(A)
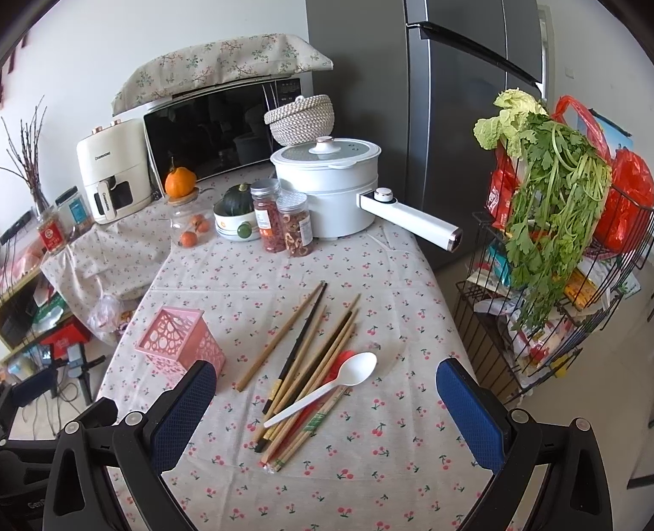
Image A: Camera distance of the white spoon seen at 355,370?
roughly 0.306 meters
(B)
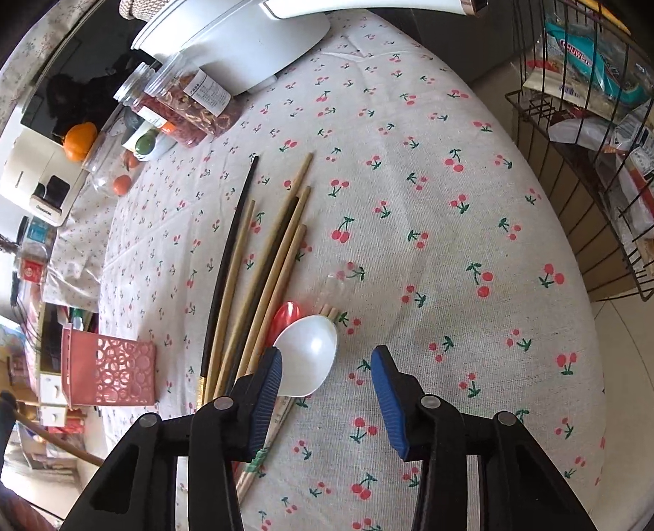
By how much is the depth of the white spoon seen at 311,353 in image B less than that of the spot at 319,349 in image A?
0.225 meters
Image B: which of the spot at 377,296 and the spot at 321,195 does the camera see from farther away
the spot at 321,195
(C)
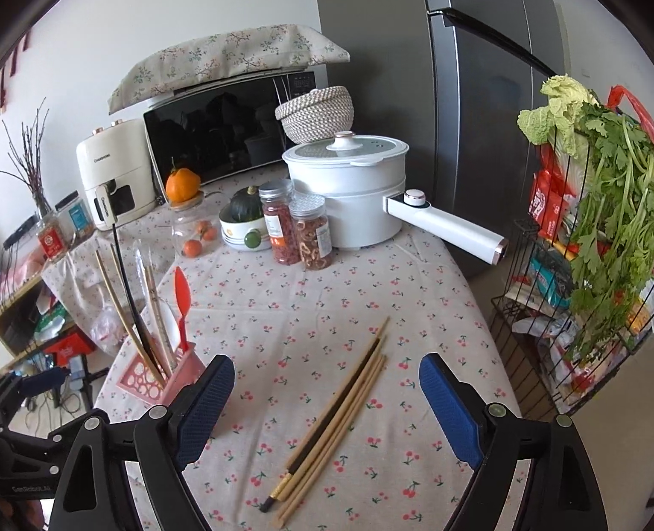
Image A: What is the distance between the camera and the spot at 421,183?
roughly 0.640 meters
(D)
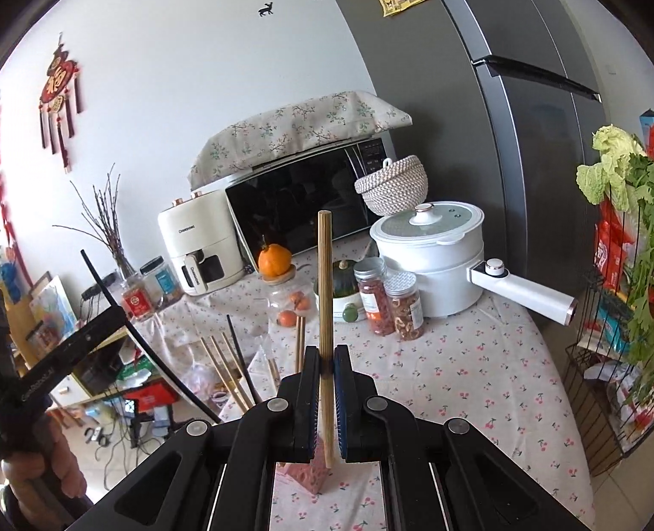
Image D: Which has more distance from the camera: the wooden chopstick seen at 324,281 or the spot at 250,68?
the spot at 250,68
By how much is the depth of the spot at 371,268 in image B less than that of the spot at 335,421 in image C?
0.090 meters
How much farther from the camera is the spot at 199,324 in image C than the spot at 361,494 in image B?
0.275 meters
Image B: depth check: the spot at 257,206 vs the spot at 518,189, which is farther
the spot at 257,206
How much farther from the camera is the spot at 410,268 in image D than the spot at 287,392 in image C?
0.168 meters
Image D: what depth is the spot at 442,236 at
roughly 0.396 meters
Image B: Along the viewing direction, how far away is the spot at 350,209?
roughly 0.166 meters
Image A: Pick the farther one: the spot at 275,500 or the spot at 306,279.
the spot at 306,279
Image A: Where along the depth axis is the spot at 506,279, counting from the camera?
roughly 0.388 meters
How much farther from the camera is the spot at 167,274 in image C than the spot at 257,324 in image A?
0.099 meters
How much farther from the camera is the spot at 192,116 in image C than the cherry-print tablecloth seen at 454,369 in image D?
0.135 meters
